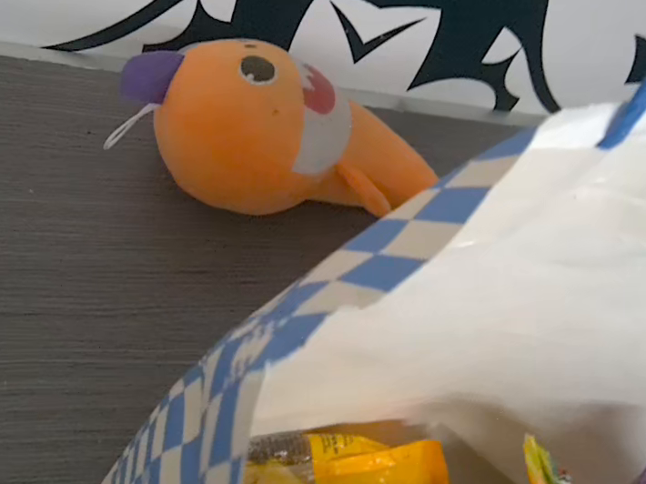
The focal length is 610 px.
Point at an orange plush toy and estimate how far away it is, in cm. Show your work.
Position in the image: (268, 139)
Edges: (230, 209), (312, 67)
Apparent size = √((312 − 230)² + (209 − 67)²) = 164 px
Real size ≈ 9.6 cm
Distance = focal length × real size ÷ apparent size = 610 × 9.6 ÷ 164 = 35.7 cm
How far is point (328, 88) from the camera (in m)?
0.388
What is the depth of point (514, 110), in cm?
60.3
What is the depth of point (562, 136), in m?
0.132
